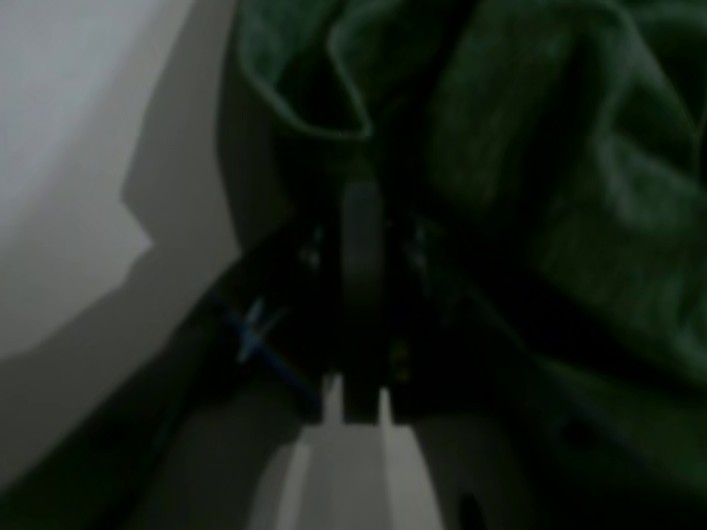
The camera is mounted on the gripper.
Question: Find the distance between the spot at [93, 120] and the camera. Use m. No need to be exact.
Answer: 0.10 m

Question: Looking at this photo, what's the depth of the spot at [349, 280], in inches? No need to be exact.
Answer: 4 in

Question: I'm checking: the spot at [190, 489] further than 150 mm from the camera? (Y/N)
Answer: N

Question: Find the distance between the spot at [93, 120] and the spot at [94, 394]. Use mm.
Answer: 48 mm

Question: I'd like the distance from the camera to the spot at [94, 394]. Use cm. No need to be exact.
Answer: 9 cm

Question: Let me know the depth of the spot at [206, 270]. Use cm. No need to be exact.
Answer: 11 cm

